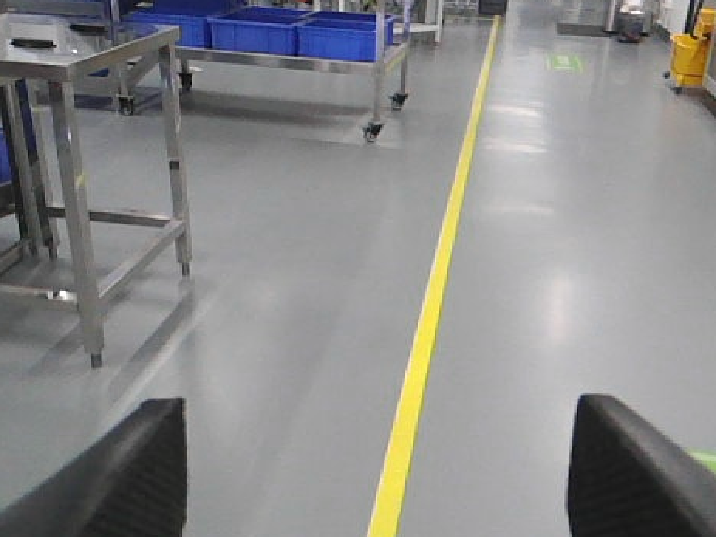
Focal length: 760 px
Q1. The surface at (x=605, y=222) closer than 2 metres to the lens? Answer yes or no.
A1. No.

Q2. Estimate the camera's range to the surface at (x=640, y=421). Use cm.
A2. 10.5 centimetres.

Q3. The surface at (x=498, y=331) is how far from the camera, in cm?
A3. 224.6 centimetres.

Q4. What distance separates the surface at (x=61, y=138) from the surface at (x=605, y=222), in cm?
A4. 211.4 centimetres.

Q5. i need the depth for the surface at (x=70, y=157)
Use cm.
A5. 178.7 centimetres.

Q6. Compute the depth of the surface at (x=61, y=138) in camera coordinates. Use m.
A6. 1.772 metres.

